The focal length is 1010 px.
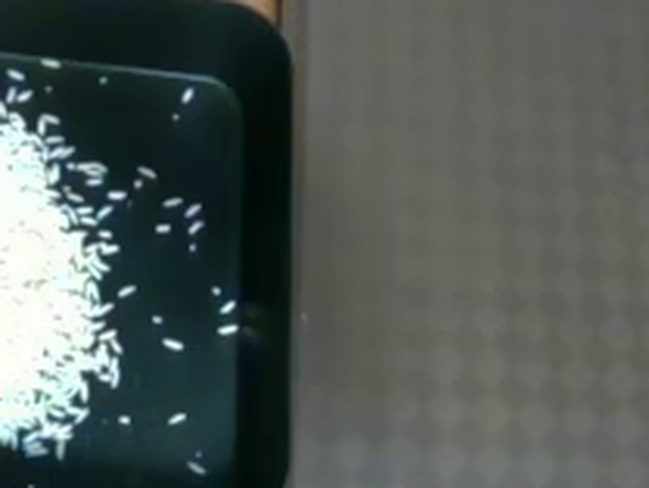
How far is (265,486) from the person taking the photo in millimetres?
322

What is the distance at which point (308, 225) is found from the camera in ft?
1.265

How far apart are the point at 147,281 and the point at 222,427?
0.058 metres

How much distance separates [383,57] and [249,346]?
0.449 ft

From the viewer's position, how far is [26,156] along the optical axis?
0.361 meters

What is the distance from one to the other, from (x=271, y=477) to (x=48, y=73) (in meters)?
0.173

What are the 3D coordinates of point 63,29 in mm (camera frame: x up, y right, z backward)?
(79, -97, -366)

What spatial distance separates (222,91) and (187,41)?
26mm

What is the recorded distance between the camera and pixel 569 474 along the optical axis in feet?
1.256

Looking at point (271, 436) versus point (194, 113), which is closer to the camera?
point (271, 436)

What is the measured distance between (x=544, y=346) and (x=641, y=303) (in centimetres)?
4.8

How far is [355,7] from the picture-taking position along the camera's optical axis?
1.390ft

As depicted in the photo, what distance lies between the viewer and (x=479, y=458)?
37.5 cm

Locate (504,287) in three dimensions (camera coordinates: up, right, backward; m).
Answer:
(-0.017, 0.068, -0.401)

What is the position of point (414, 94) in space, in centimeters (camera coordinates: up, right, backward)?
(6.0, 3.5, -41.8)

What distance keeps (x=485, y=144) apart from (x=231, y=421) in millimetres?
156

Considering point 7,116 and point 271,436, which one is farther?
point 7,116

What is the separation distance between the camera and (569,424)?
1.278 feet

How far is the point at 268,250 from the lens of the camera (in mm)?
357

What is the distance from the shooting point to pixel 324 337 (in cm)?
37.3
